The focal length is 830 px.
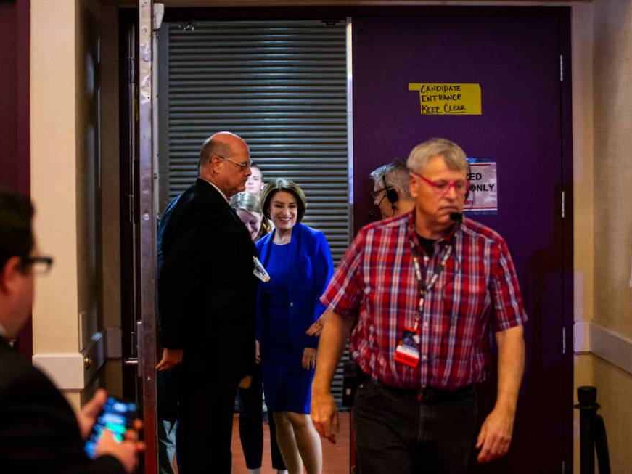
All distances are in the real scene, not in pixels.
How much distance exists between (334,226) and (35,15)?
3473mm

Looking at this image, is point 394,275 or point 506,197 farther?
point 506,197

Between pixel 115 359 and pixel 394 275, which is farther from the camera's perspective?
pixel 115 359

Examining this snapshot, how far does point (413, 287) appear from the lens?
2.68 m

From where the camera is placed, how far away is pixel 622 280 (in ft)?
12.8

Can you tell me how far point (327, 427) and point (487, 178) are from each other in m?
1.98

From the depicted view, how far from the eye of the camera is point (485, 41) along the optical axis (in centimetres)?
429

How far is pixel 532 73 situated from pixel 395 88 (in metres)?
0.72

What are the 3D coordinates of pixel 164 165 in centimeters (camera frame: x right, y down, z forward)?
(-119, -56, 653)

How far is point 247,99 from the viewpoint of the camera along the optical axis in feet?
21.5

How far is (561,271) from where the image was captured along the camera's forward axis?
4.32m

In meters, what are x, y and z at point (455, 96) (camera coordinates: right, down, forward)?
(0.72, -0.73, 4.29)

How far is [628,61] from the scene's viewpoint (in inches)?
150

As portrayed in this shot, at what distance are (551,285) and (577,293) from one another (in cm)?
14

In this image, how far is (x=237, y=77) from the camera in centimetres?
651

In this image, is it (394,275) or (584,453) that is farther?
(584,453)

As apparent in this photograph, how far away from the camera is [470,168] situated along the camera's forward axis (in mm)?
4284

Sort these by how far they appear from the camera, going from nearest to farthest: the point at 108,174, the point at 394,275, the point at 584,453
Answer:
the point at 394,275 < the point at 584,453 < the point at 108,174

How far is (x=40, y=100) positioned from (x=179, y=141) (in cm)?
292

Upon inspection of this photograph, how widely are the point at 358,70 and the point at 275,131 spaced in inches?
94.1

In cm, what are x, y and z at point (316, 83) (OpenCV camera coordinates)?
(1, -121, 655)

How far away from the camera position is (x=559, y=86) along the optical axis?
4.31m

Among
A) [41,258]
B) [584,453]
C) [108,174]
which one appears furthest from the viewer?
[108,174]
